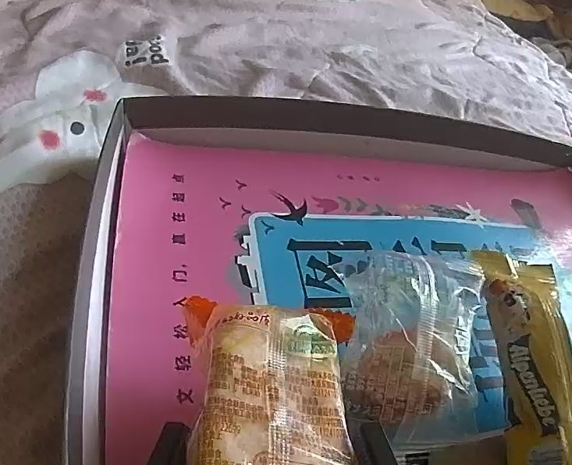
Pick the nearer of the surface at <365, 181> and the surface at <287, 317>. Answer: surface at <287, 317>
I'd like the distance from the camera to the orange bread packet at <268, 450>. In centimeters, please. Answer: 9.4
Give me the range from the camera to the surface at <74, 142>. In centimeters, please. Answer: 23.4
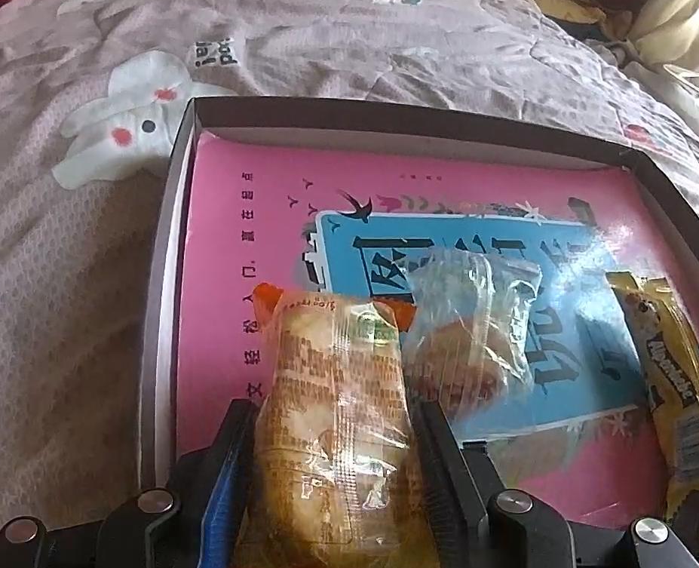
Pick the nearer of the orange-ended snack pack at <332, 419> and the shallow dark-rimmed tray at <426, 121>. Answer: orange-ended snack pack
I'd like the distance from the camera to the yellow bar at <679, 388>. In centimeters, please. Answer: 15.5
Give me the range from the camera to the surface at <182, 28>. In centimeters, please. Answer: 33.6
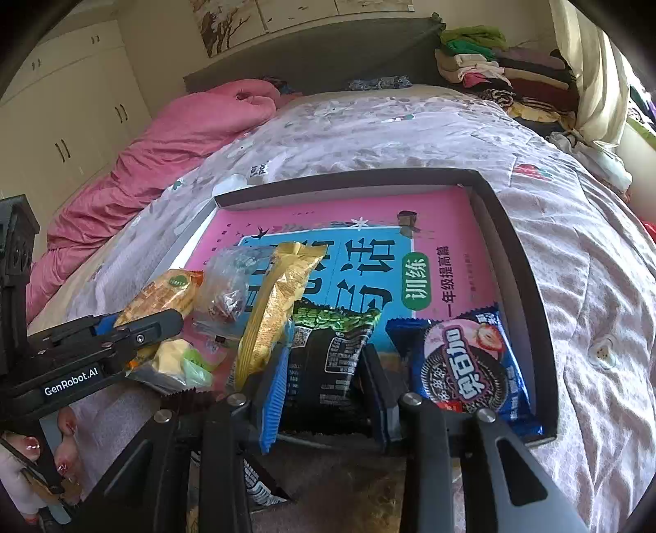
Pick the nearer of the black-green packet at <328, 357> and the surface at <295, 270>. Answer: black-green packet at <328, 357>
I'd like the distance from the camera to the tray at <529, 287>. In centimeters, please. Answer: 11.0
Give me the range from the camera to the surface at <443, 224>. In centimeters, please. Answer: 18.9
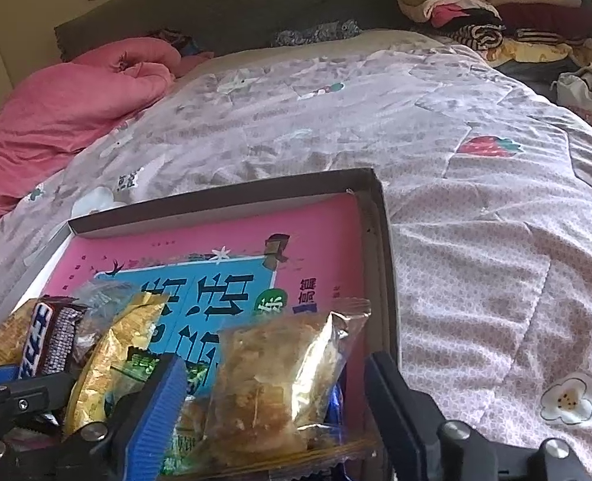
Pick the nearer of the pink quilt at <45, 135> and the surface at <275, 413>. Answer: surface at <275, 413>
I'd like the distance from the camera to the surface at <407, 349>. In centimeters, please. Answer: 17.2
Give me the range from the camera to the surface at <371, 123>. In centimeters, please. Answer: 44.8
